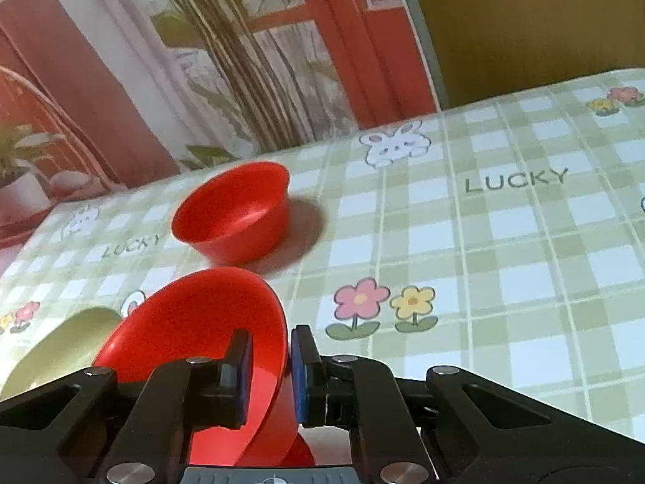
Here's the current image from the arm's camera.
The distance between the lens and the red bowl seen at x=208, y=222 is 458 millimeters.
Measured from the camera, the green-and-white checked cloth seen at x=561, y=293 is 252 millimeters away.
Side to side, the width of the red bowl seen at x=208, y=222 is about 104 millimeters.
